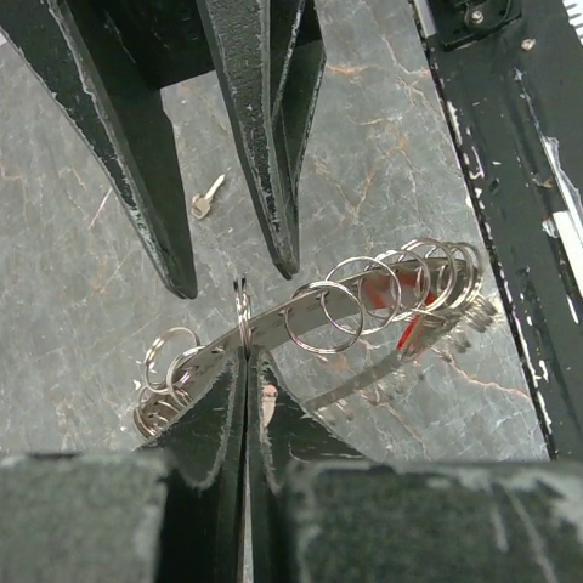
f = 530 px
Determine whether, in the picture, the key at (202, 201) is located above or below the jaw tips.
above
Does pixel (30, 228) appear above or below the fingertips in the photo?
above
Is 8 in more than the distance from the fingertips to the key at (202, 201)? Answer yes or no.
no
